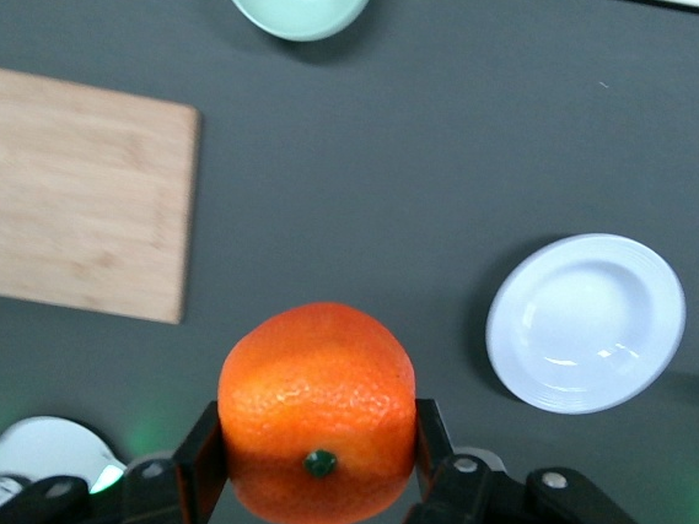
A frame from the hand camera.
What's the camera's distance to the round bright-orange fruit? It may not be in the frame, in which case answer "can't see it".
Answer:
5.0 inches
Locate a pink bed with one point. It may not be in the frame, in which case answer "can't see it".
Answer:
can't see it
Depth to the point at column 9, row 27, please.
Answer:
18.3 inches
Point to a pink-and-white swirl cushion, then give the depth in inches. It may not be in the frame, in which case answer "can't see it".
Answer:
can't see it
